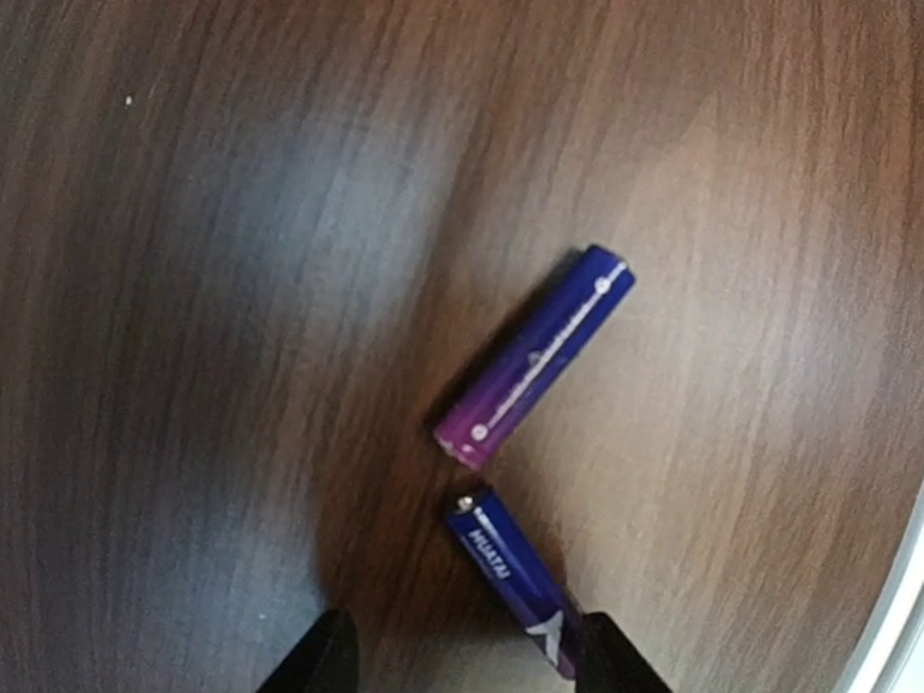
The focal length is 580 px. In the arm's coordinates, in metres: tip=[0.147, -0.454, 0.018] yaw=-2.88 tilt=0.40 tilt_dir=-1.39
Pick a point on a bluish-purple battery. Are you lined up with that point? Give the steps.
Bluish-purple battery: at (481, 521)
Where the gripper would land: (464, 612)
Error right in the picture ≈ 0.002 m
Error up in the picture ≈ 0.022 m
Picture right, in the arm's axes = (cos(yaw), sin(yaw)) = (cos(-2.88), sin(-2.88)) = (-0.966, -0.259)
Picture up, in the arm's axes = (-sin(yaw), cos(yaw)) = (0.259, -0.966)
Move = error right * picture right + error up * picture up = 0.002 * (-0.966, -0.259) + 0.022 * (0.259, -0.966) = (0.004, -0.022) m
New position = tip + move = (0.147, -0.454) + (0.004, -0.022) = (0.151, -0.476) m
Distance to move = sqrt(0.004^2 + (-0.022)^2) = 0.022 m
Lined up (within 0.02 m)? 0.022 >= 0.02, so no
